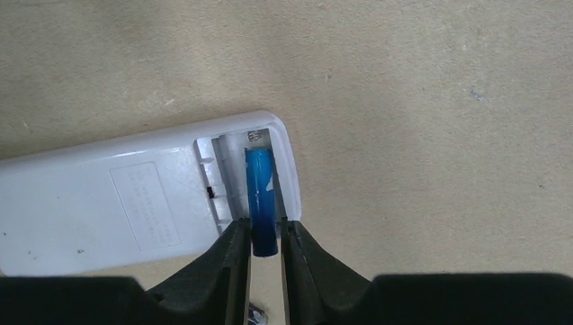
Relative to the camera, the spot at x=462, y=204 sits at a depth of 17.9 cm.
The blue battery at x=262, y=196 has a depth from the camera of 14.3 cm.
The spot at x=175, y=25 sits 14.2 cm from the camera.
